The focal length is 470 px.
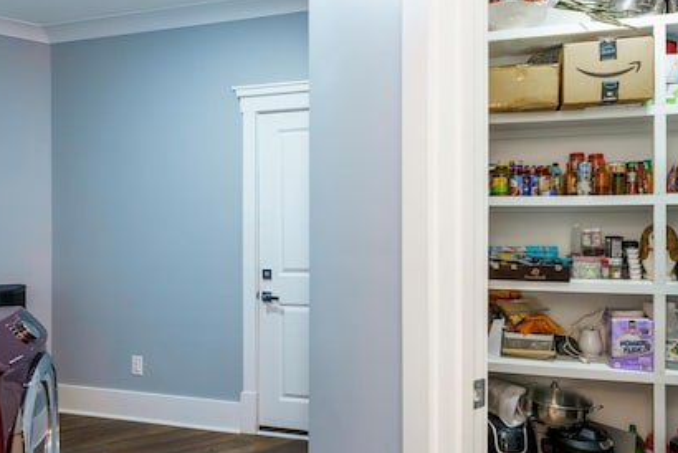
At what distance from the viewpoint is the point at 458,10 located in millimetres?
869

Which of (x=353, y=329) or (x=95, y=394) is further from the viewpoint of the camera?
(x=95, y=394)

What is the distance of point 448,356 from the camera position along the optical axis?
841 mm

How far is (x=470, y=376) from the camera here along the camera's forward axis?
85 centimetres

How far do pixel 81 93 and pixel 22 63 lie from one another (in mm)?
422

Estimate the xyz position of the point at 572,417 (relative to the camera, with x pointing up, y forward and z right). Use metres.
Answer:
(-0.89, 2.00, 1.09)

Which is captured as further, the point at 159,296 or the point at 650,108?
the point at 159,296

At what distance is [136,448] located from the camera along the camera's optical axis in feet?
9.18

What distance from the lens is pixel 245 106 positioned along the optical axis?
298cm

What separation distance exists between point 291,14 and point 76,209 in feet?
6.36

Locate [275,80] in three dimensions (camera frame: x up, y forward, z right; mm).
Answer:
(876, 2917, -357)

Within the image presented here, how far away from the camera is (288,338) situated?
290cm

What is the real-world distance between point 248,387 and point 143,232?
4.01 feet

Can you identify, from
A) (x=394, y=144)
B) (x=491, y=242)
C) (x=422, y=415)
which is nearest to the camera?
(x=422, y=415)

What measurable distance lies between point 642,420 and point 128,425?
3010mm

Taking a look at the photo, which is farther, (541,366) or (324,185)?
(541,366)

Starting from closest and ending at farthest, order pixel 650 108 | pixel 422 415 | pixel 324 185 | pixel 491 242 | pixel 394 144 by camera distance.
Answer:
pixel 422 415, pixel 394 144, pixel 324 185, pixel 650 108, pixel 491 242

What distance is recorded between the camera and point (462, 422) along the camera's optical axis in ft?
2.77

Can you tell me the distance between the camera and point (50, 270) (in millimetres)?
3483

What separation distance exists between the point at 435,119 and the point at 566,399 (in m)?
1.79

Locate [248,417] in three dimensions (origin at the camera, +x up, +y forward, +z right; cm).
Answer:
(-117, 292, -53)

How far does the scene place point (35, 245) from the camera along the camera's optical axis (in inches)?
136

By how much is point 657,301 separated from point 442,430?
156 centimetres
